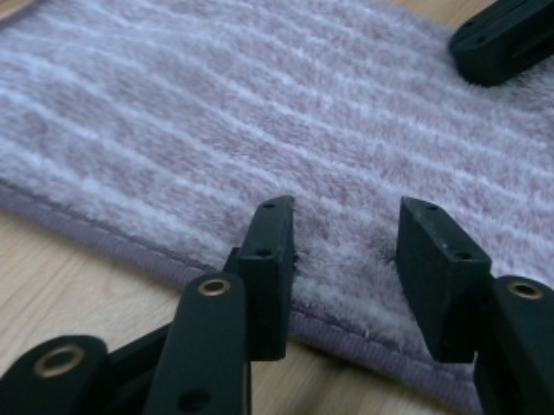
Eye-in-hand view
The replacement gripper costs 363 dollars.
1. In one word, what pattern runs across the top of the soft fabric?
Stripes
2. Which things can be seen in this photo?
Black gripper jaws, a fuzzy cloth, a wooden surface, and a black object at the top right
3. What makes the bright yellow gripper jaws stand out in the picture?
The gripper jaws are not bright yellow; they are black.
4. Who is nearer to the camera, point (163, 308) or point (464, 120)? Answer in JSON.
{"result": "point (163, 308)"}
5. For this image, determine the depth of the towel at (289, 113). Give it in cm. Answer in JSON.
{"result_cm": 13.4}
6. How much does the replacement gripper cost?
The replacement gripper costs 363 dollars.
